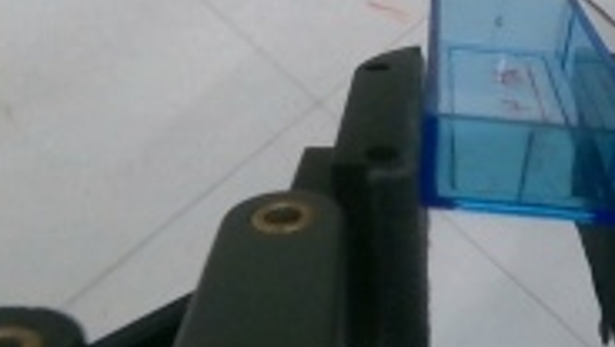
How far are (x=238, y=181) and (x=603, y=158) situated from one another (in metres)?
0.126

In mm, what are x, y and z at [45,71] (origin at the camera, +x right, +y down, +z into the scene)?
(-67, -27, 207)

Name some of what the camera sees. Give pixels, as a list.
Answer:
- clear blue rectangular cap [529,105]

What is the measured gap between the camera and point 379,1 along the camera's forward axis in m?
0.228

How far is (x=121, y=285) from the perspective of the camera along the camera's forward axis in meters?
0.182

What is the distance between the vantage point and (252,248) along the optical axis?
0.076 meters

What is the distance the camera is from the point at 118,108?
0.668ft

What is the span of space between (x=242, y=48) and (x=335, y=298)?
157mm

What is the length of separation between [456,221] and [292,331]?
13.8 centimetres

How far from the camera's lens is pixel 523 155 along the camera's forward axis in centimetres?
8.4

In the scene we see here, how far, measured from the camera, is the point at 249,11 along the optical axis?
22.2cm

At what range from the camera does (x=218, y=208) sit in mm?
193

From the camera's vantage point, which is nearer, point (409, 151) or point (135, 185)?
point (409, 151)

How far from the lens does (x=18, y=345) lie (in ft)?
0.224

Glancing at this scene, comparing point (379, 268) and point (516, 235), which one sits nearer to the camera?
point (379, 268)

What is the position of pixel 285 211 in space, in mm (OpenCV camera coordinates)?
(-2, 4, 83)

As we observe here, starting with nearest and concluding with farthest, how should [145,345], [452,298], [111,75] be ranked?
[145,345] → [452,298] → [111,75]

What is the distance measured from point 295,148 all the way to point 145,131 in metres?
0.039
